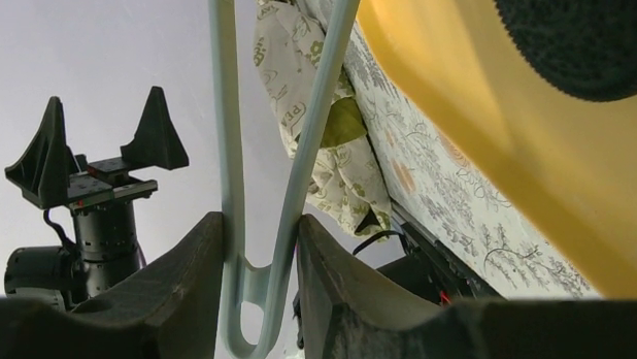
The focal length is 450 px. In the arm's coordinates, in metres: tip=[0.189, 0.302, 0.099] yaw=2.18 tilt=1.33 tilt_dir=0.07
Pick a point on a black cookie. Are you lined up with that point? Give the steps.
Black cookie: pixel (591, 1)
Going straight down, the gripper lands at: (519, 103)
Offset right in the image ≈ -0.034 m (as if seen from straight overhead; perspective puts the point's pixel right of the landing spot)
Offset up in the image ≈ 0.059 m
Image right, in the arm's axes = (cos(yaw), sin(yaw)) = (cos(2.18), sin(2.18)) = (-0.572, 0.820)
Image up, in the arm's axes = (-sin(yaw), cos(yaw)) = (-0.820, -0.572)
Move = offset right · image right + offset up · image up = -0.034 · (-0.572, 0.820) + 0.059 · (-0.820, -0.572) = (-0.029, -0.062) m
Target = tip + move = (0.189, 0.302) + (-0.029, -0.062) = (0.160, 0.240) m
Distance to move = √((-0.029)² + (-0.062)²) = 0.068 m
Lined up (within 0.02 m)? 0.068 ≥ 0.02, so no
